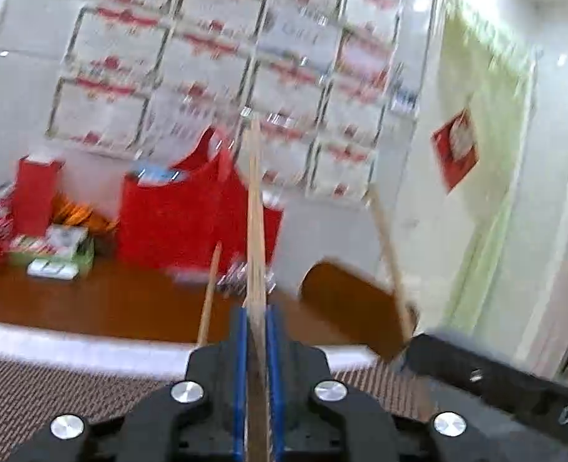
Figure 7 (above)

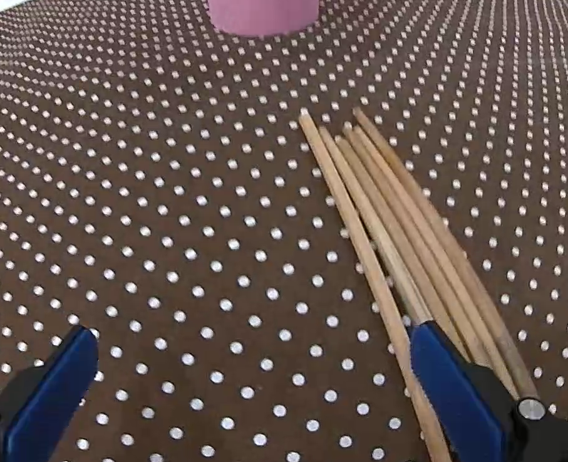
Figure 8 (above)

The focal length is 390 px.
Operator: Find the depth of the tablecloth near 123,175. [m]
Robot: Somewhere near 0.169 m.
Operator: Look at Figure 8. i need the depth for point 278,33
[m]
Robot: Its depth is about 0.232 m.
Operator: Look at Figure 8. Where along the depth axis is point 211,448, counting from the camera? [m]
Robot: That's 0.108 m.
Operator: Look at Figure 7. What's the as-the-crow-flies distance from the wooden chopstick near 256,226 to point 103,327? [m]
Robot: Best guess: 0.504 m.
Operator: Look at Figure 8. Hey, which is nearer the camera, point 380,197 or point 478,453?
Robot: Point 478,453 is closest.
